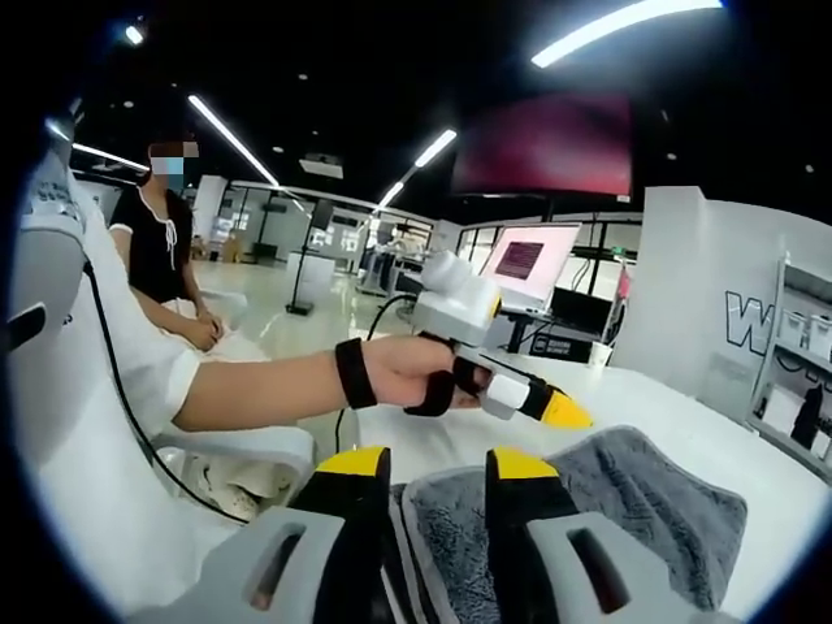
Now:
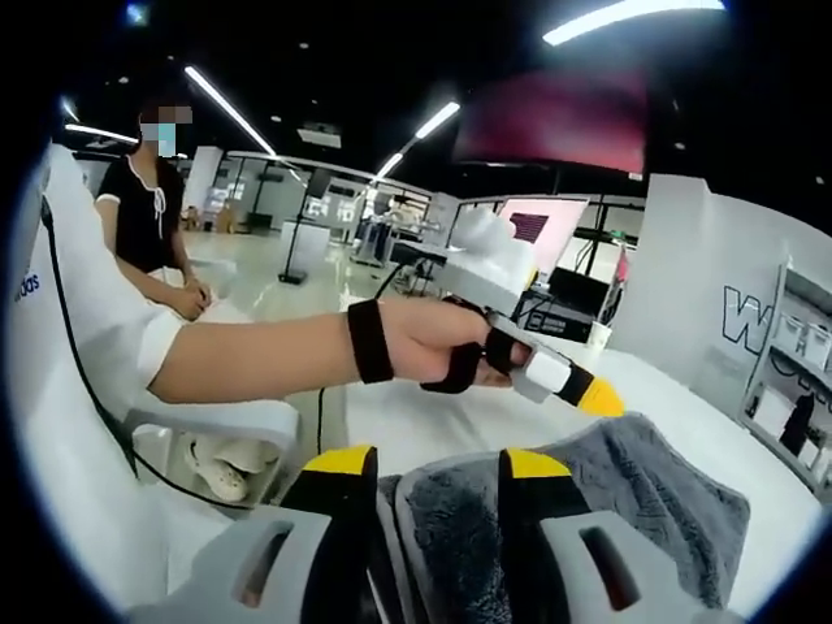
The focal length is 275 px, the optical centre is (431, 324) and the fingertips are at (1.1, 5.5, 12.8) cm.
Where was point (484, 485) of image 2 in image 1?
[477, 491]
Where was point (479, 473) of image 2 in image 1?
[474, 484]
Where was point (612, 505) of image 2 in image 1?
[599, 507]
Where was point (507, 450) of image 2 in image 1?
[494, 450]
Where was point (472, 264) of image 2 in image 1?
[438, 302]
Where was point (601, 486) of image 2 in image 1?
[588, 493]
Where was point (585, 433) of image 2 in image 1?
[576, 448]
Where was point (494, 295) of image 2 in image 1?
[458, 328]
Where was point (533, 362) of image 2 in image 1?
[493, 383]
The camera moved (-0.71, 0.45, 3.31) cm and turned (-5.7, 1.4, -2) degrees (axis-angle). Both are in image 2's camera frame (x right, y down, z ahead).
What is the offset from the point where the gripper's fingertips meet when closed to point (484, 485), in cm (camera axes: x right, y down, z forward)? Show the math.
Match in image 1: (477, 491)
Lens distortion: too large to triangulate
Depth by eye ~ 13.5 cm
Right of the camera ~ 3.0 cm
Down from the camera ~ 9.2 cm
From the fingertips = (right, down, depth) - fingertips = (3.0, 9.2, 13.5) - (1.1, 5.5, 12.8) = (1.9, 3.7, 0.7) cm
If I closed now, would that point be between the fingertips? no
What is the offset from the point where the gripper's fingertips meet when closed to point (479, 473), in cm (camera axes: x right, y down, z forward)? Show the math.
Match in image 1: (474, 484)
Lens distortion: too large to triangulate
Depth by eye ~ 14.4 cm
Right of the camera ~ 2.8 cm
Down from the camera ~ 8.9 cm
From the fingertips = (right, down, depth) - fingertips = (2.8, 8.9, 14.4) - (1.1, 5.5, 12.8) = (1.7, 3.4, 1.6) cm
If I closed now, would that point be between the fingertips? no
